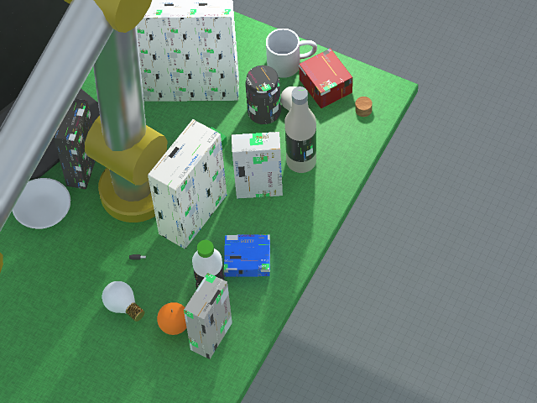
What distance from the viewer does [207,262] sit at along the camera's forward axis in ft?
9.266

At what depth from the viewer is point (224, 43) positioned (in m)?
3.003

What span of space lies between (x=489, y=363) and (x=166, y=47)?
1.321 metres

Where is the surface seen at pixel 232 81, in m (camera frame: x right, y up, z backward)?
(-0.071, 0.241, -3.110)

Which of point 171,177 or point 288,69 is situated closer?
point 171,177

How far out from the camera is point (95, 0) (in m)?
2.512

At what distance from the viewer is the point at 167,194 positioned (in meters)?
2.842

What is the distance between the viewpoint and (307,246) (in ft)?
9.804

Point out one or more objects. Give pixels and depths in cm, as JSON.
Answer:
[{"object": "box", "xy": [257, 164], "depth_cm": 294.7}, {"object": "bowl", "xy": [42, 203], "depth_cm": 305.3}]

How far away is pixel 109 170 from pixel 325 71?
0.492 m

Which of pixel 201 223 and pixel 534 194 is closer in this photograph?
pixel 201 223

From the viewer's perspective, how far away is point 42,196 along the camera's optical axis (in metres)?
3.062

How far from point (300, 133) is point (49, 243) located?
0.531 m

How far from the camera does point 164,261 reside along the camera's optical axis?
298.1 cm

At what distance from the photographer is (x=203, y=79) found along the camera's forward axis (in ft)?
10.192

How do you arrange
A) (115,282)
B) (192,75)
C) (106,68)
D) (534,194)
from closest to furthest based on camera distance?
(106,68), (115,282), (192,75), (534,194)

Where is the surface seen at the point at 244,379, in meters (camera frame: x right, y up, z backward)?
(-0.044, -0.325, -2.849)

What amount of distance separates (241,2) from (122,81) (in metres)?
1.812
